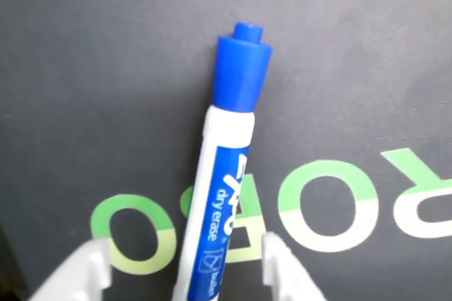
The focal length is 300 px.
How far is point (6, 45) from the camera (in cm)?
11.3
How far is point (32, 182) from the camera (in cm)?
12.8
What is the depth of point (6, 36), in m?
0.112
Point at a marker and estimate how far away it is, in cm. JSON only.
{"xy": [242, 57], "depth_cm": 9.0}
